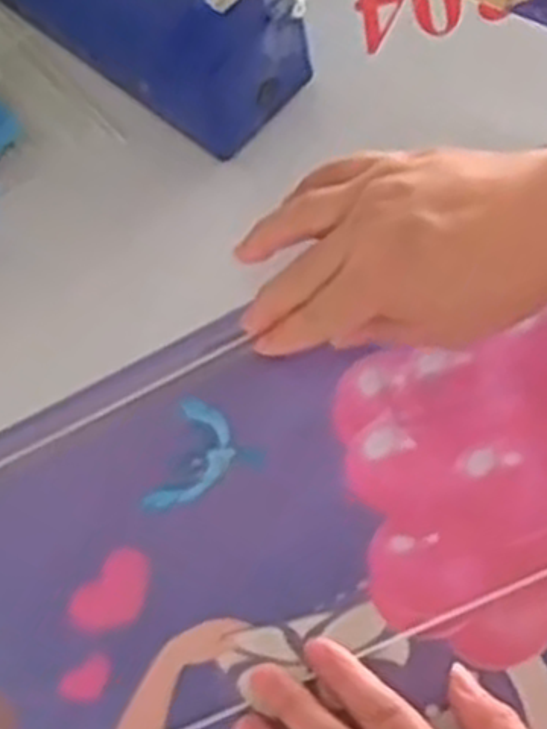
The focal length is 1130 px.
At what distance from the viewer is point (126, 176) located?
0.572 meters

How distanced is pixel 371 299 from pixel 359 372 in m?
0.063

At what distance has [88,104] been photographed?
590mm

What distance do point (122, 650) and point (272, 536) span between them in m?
0.080

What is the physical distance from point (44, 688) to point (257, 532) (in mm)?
110

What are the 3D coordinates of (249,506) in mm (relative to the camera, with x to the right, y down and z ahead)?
(-10, 64, 507)

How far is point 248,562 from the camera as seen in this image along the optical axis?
0.497 m

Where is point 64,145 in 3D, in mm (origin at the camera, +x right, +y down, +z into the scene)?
(-104, -110, 581)

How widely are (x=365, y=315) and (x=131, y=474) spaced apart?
129mm

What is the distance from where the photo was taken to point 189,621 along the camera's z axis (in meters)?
0.487

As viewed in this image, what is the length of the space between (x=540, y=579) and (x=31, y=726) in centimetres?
22.2

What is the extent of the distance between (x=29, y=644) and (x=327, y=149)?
0.273 m

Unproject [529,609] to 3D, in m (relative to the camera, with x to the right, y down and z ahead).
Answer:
(0.108, 0.104, 0.469)

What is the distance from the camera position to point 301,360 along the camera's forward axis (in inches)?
20.79

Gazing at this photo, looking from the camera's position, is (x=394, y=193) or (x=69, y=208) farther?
(x=69, y=208)

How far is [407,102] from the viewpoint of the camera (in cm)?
57.6

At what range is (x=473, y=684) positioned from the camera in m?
0.458

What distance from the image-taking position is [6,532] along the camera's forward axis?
0.502 m

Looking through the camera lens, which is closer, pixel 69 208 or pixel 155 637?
pixel 155 637

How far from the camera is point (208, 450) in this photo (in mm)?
516
